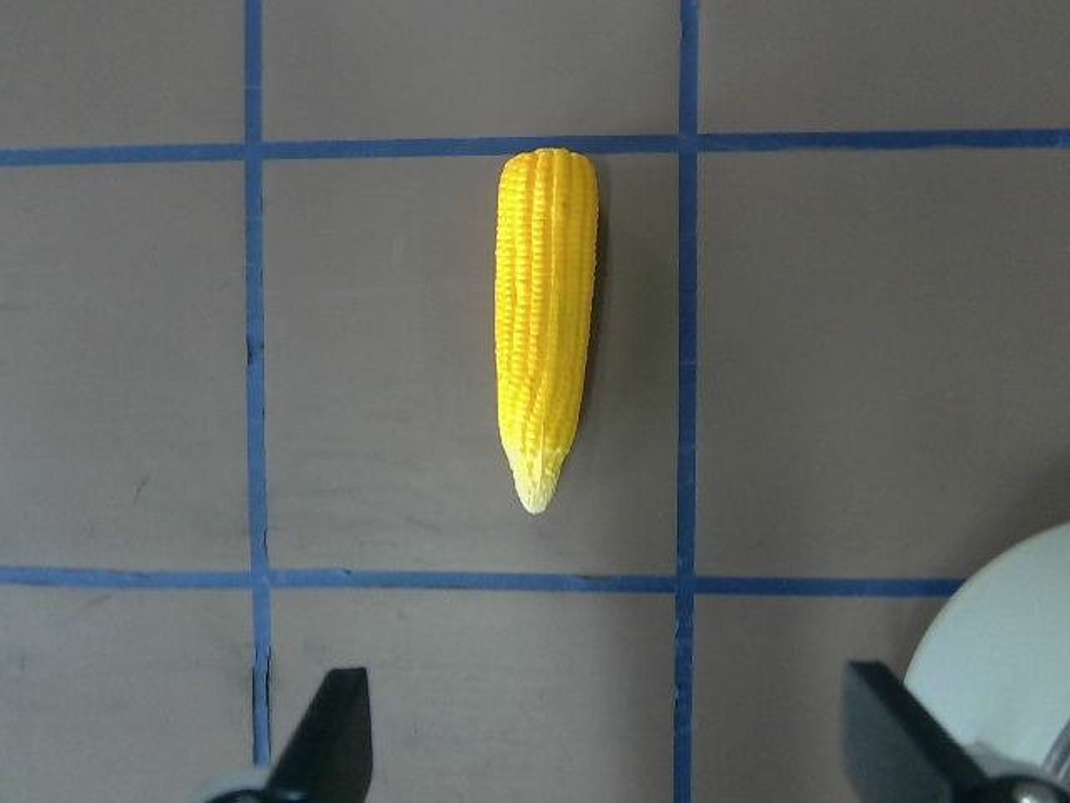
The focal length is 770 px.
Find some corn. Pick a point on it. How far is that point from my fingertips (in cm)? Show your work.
Where the fingertips would meet: pixel (599, 682), depth ≈ 16.0 cm
Corn: pixel (547, 188), depth ≈ 38.5 cm
Ahead = object depth − fingertip depth = 38.5 − 16.0 = 22.5 cm
Right of the fingertips ≈ -0.9 cm
Down from the fingertips ≈ -16.4 cm
Distance = √(ahead² + right² + down²) = √(22.5² + (-0.9)² + (-16.4)²) = 27.9 cm
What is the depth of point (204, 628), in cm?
44.6
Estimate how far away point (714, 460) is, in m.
0.424
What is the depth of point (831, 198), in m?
0.412
